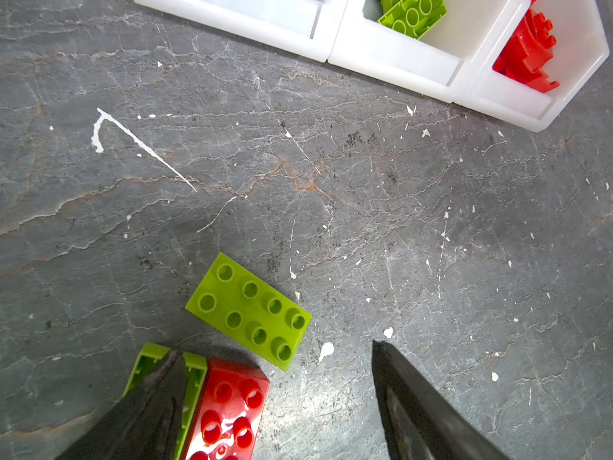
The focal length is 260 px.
distance left right from fingers to the lime green brick at (412, 16)? -> right 110 mm
how far do I still have to push forward to be even with the lime green brick at (412, 16) -> about 198 mm
Homework: in the wrist camera image, how far above or below the gripper axis is the lime green brick at (412, 16)? -> up 131 mm
